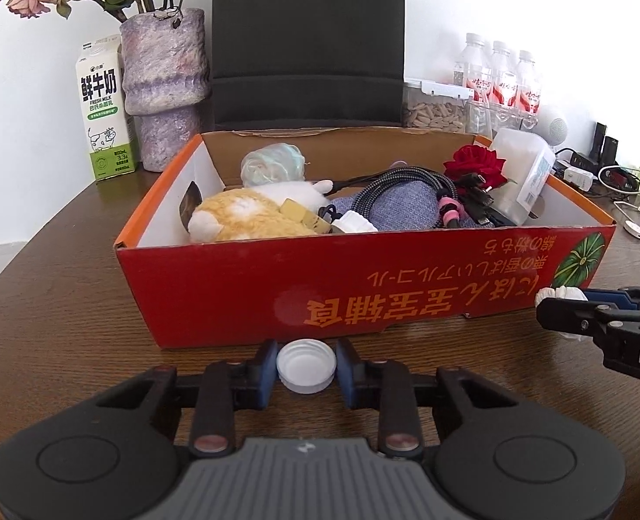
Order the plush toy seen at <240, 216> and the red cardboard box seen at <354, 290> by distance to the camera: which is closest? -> The red cardboard box
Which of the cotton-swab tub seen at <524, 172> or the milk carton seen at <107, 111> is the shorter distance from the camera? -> The cotton-swab tub
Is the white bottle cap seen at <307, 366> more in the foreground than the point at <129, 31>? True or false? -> True
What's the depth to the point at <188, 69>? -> 14.1 in
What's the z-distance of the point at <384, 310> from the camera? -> 6.7 in
